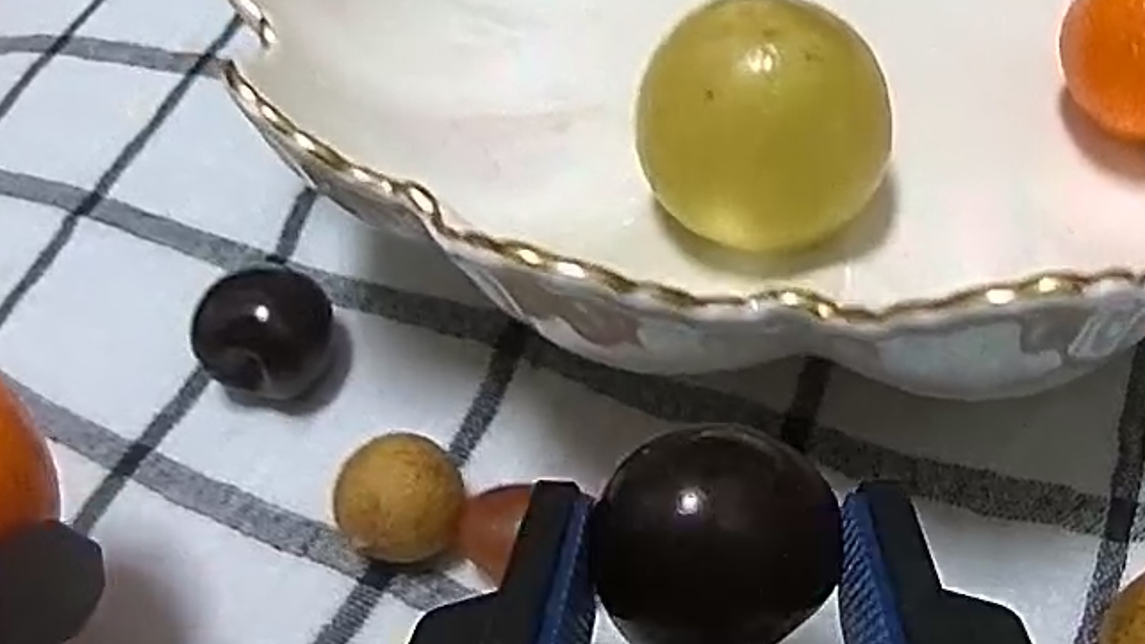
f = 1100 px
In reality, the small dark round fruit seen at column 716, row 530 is 2.8 cm wide.
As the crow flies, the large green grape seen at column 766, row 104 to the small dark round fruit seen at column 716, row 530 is 9.2 cm.
